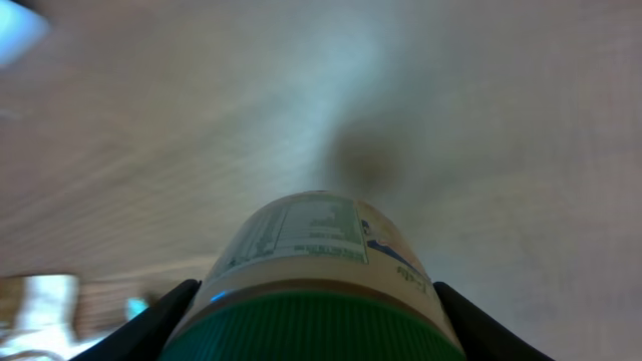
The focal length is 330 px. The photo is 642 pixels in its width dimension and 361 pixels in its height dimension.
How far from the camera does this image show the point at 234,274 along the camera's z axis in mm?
73

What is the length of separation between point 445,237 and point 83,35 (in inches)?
14.08

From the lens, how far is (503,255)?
277 mm

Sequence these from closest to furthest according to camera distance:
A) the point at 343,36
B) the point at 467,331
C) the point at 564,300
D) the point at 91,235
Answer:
1. the point at 467,331
2. the point at 343,36
3. the point at 564,300
4. the point at 91,235

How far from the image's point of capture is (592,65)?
24.3 centimetres

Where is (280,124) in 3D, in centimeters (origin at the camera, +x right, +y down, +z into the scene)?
(-3.2, -4.6, 27.5)

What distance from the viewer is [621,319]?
0.276m

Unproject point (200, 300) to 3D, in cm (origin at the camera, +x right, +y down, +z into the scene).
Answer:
(-2.6, 2.7, 7.1)

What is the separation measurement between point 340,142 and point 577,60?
18.9 cm

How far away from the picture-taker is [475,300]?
0.939ft

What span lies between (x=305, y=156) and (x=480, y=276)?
0.185 metres

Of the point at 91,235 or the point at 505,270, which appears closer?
the point at 505,270

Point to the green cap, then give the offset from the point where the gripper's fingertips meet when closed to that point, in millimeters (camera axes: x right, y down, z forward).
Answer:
(321,326), offset (1, -9, -38)

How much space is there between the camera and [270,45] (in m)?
0.264

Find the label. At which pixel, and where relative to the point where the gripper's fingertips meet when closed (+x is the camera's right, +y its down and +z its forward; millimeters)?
(305,230), offset (-3, -22, -11)

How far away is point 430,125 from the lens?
0.263 meters

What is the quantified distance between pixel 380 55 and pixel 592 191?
20.3cm

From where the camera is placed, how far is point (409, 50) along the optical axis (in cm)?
25.4

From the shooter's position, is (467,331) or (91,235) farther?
(91,235)
